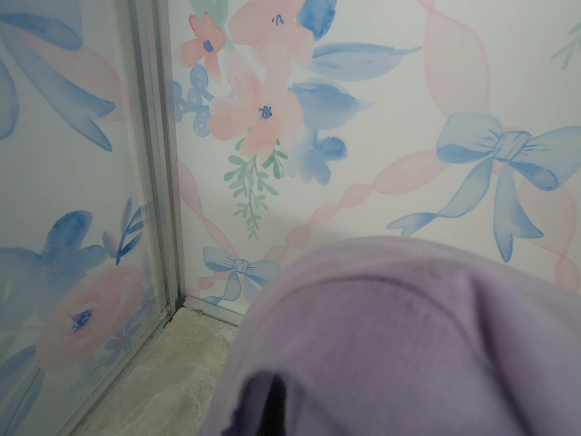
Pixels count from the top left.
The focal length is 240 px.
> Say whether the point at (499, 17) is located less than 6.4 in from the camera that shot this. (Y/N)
N.
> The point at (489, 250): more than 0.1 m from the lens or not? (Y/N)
Y.
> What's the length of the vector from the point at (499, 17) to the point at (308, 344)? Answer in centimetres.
~29.9 cm.
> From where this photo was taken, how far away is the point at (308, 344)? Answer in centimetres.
~15.4 cm.
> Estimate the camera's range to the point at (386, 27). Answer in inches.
~9.1 in.
